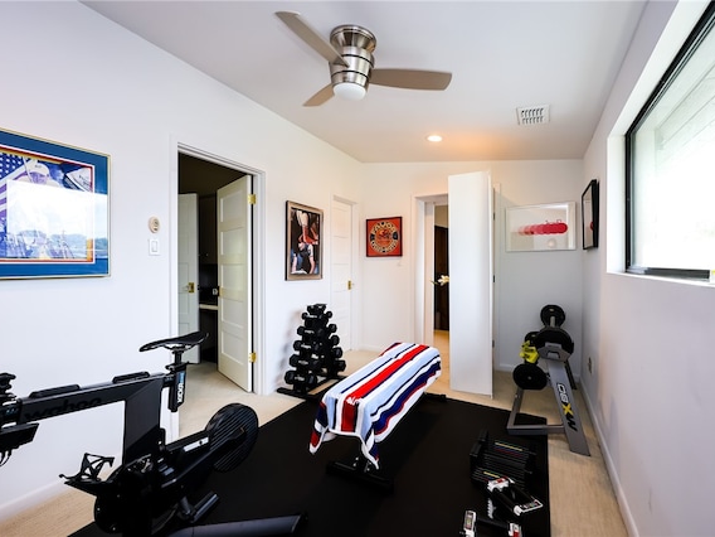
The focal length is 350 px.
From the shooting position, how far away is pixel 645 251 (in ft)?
6.62

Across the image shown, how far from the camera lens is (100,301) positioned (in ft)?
6.43

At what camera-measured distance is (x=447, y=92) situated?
259 cm

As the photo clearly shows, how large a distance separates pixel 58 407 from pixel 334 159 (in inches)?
138

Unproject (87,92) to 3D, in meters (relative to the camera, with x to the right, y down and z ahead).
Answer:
(-1.47, -0.96, 1.89)

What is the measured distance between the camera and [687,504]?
112cm

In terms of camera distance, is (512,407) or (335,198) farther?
(335,198)

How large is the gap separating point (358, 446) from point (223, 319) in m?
2.08

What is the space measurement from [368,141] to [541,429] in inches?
119

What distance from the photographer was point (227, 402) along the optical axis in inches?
120

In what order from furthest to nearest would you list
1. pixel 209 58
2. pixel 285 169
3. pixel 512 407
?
pixel 285 169 > pixel 512 407 > pixel 209 58

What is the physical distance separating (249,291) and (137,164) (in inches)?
57.4

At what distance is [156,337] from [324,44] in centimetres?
196

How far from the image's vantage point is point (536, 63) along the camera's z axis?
2.20 metres

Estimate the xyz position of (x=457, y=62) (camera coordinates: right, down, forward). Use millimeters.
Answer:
(621, -1284, 2227)

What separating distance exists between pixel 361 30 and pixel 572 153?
2816 mm

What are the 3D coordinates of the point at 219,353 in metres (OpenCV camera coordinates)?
(-1.52, 0.93, 3.85)

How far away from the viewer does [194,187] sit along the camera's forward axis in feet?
15.6

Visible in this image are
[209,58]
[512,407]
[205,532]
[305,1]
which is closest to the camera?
[205,532]

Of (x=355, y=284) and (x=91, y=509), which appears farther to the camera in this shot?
(x=355, y=284)

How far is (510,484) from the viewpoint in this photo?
1854mm

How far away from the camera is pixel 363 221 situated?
189 inches

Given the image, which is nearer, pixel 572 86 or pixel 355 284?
pixel 572 86
